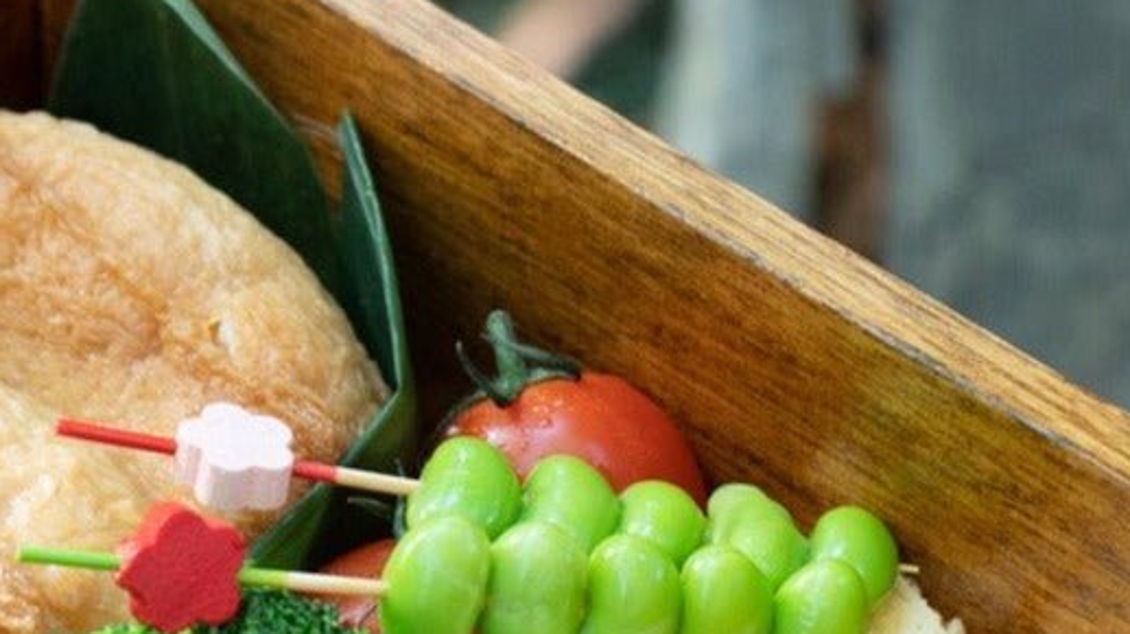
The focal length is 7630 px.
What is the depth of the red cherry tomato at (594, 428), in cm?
86.8
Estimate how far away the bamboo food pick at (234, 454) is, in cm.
84.7
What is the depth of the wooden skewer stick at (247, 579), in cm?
84.1
